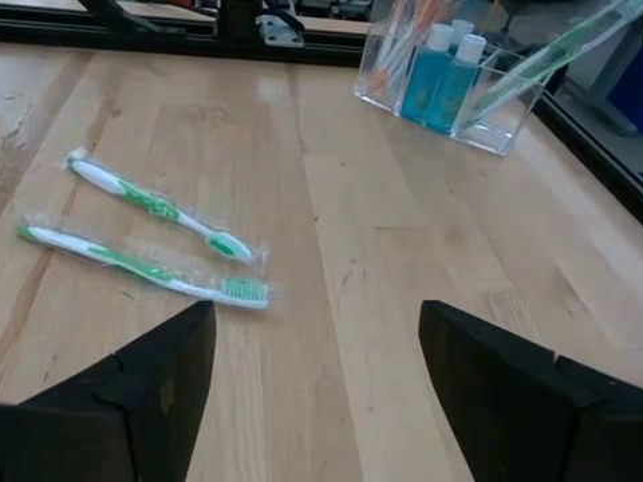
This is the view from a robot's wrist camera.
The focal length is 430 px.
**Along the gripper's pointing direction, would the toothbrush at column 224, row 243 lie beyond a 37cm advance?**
nope

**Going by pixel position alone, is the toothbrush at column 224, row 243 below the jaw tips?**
nope

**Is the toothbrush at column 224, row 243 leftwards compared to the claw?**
yep

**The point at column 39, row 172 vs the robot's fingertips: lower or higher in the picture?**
higher

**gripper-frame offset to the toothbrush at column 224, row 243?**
4.6cm to the left, 4.9cm down and 18.2cm forward

